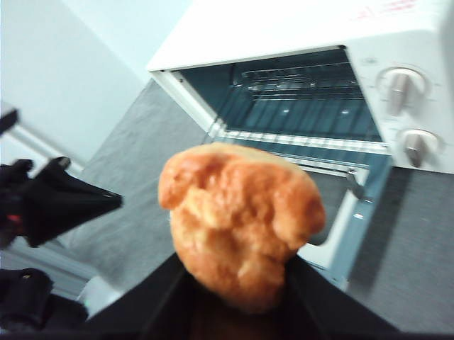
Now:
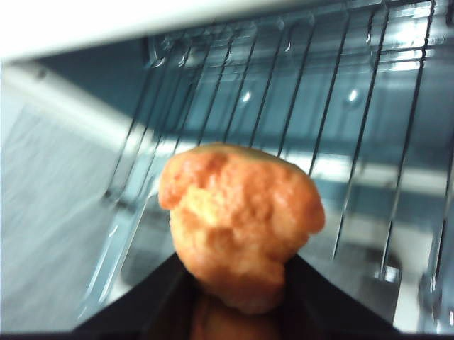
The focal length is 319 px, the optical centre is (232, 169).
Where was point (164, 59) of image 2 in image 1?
[240, 84]
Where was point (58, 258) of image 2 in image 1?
[146, 205]
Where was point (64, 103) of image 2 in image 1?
[188, 97]
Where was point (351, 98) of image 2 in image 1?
[343, 113]
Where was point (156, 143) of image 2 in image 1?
[226, 132]
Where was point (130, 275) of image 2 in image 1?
hidden
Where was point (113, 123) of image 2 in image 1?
[208, 115]
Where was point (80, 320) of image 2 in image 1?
[158, 238]
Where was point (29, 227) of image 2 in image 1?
[124, 187]
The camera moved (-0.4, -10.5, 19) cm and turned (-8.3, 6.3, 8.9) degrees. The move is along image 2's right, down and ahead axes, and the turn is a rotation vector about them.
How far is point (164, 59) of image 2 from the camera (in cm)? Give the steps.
Same point in image 1: (240, 84)
Lens distortion: small
With the camera's turn undone = (240, 84) rotated by (8.3, -6.3, -8.9) degrees = (187, 34)
Parallax in y = 34 - 59 = -25 px
Pixels from centre = 34 - 169 = -135 px
Depth = (focal length * move down - pixels from centre * move ahead) / parallax = (319 * (-10.5) - (-135) * 19) / (-25) = (-3349.5 - (-2565)) / (-25) = -784.5 / (-25) = 31.4 cm
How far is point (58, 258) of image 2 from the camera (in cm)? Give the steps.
Same point in image 1: (146, 205)
Lens distortion: small
With the camera's turn undone = (146, 205) rotated by (8.3, -6.3, -8.9) degrees = (111, 175)
Parallax in y = 175 - 258 = -83 px
Pixels from centre = 175 - 169 = 6 px
Depth = (focal length * move down - pixels from centre * move ahead) / parallax = (319 * (-10.5) - 6 * 19) / (-83) = (-3349.5 - 114) / (-83) = -3463.5 / (-83) = 41.7 cm
